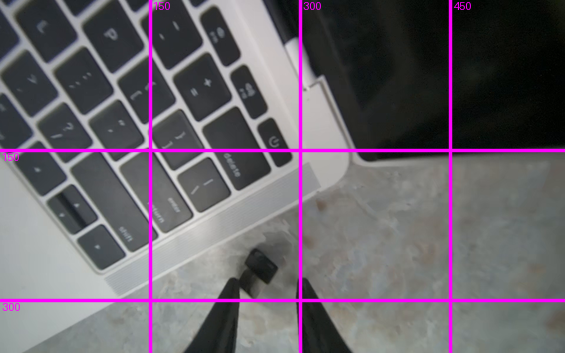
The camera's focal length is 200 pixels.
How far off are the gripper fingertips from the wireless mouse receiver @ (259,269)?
Approximately 0.4 in
